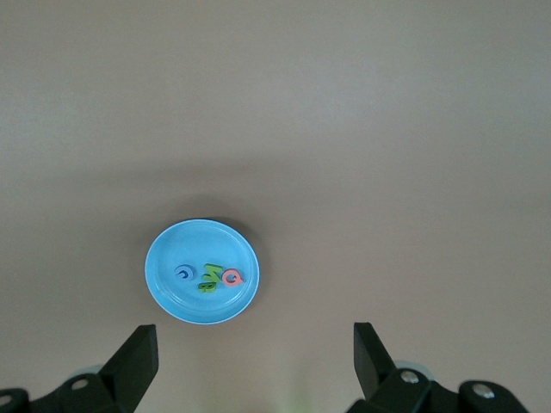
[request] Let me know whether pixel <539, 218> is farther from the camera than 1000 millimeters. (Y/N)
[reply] N
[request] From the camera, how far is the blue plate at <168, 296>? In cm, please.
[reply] 60.4 centimeters
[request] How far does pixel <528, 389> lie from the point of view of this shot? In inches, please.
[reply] 26.3 inches
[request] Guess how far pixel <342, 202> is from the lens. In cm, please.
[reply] 57.7 centimeters
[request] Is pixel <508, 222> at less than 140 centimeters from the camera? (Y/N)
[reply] Y
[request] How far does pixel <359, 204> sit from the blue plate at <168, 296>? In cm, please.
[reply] 38.0 centimeters
